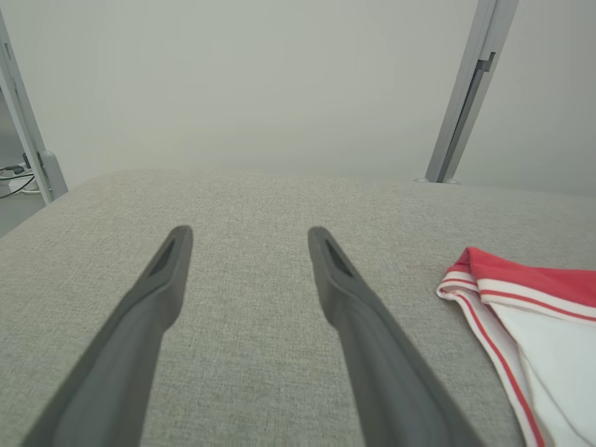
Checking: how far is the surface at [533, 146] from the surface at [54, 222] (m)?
~0.872 m
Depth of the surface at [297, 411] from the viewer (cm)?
~16.5 cm
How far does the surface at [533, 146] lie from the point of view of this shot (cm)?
~69.2 cm
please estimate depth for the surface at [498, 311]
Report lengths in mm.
~209 mm
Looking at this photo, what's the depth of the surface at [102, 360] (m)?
~0.057 m
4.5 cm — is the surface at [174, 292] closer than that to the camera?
no
